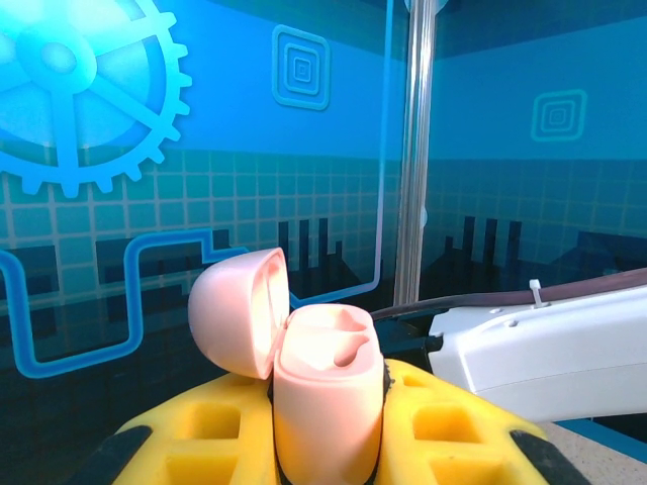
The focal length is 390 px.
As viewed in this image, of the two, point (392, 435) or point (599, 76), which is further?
point (599, 76)

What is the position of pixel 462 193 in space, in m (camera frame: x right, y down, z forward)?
(0.266, -0.093, 0.753)

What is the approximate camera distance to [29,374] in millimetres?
431

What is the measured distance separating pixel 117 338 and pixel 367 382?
1.668 ft

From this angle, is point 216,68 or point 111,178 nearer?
point 111,178

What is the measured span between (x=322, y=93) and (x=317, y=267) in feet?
0.971

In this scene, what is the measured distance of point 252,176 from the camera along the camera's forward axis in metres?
0.588

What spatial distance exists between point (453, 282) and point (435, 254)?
0.068m

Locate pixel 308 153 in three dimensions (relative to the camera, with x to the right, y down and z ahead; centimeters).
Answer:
(-2.4, -14.7, 65.1)

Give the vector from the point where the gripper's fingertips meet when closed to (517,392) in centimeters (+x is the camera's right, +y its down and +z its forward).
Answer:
(9.2, 3.9, 9.6)

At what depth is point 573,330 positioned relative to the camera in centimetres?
17.9

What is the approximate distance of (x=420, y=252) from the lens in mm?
829

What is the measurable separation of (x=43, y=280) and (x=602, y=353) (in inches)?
19.77

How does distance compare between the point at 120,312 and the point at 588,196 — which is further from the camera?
the point at 588,196

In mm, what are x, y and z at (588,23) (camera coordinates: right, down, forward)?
(393, -323, 577)

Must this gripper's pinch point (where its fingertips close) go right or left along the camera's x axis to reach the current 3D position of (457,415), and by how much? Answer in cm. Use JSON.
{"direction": "right", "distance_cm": 2.2}

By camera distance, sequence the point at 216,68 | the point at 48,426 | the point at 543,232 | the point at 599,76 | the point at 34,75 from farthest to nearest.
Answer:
the point at 543,232
the point at 599,76
the point at 216,68
the point at 48,426
the point at 34,75

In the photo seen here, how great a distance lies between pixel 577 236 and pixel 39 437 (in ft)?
2.560

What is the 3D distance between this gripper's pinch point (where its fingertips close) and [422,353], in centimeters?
11.9

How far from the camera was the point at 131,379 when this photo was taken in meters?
0.507

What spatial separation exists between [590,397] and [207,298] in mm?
191

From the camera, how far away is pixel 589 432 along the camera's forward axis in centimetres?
59.4

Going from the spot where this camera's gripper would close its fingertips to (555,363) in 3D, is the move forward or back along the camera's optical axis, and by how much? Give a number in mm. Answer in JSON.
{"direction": "forward", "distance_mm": 89}

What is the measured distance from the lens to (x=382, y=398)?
73 mm

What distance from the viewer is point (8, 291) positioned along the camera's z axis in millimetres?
410

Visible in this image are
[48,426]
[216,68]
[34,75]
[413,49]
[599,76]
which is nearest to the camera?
[34,75]

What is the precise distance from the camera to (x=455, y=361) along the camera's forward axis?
0.193 m
